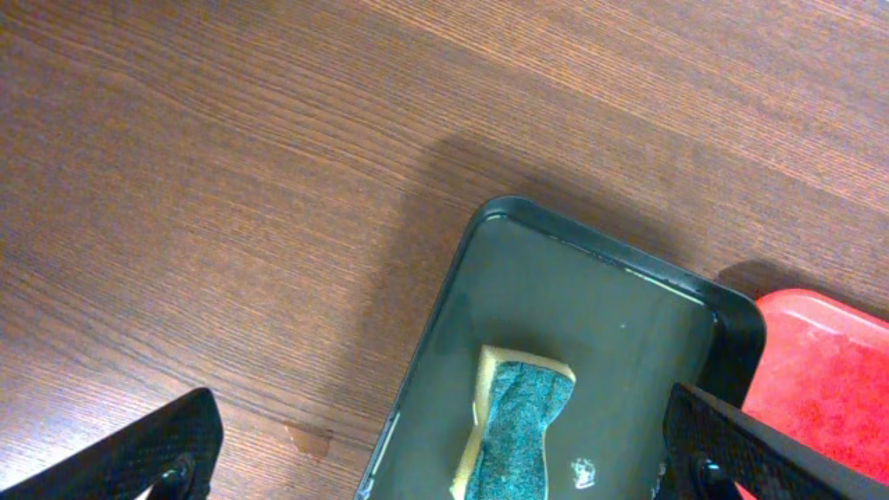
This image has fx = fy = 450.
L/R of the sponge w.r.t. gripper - Right.
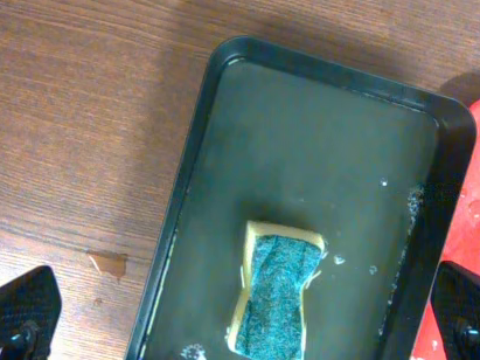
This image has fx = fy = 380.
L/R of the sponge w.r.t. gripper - Right.
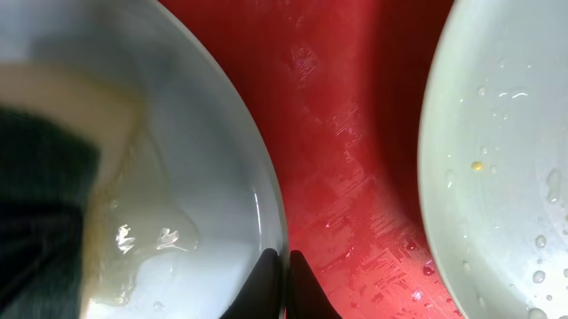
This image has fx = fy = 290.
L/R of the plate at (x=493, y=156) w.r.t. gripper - Right.
